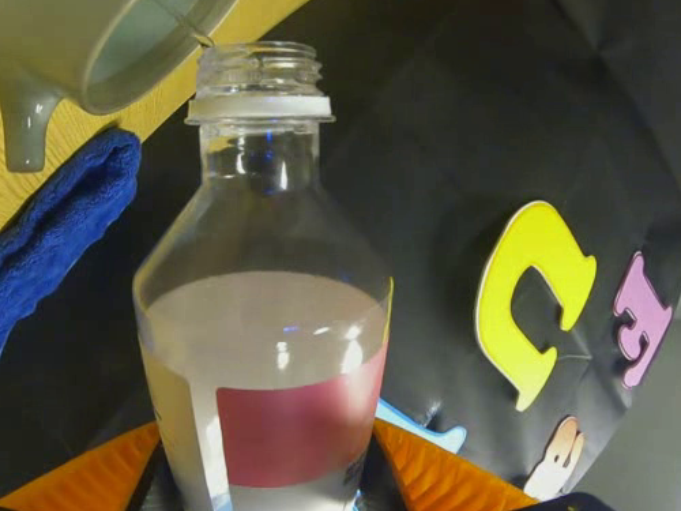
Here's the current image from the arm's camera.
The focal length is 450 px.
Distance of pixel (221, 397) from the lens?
8 centimeters
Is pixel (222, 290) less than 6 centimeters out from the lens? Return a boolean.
false
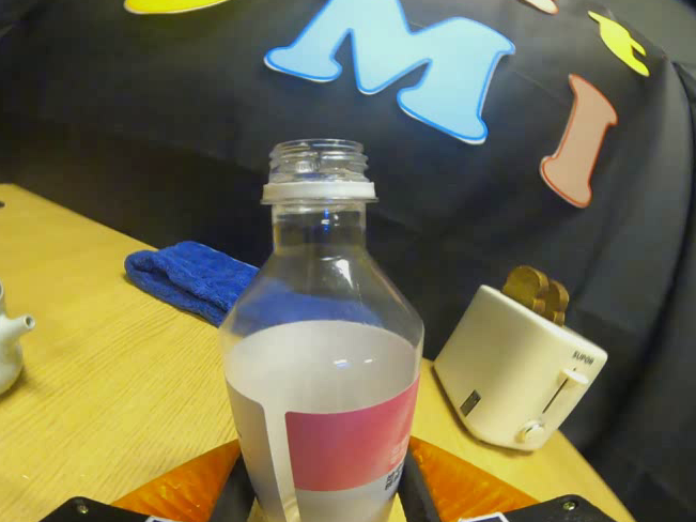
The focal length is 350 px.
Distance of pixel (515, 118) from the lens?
47 centimeters
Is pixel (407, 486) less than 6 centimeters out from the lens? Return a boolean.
false
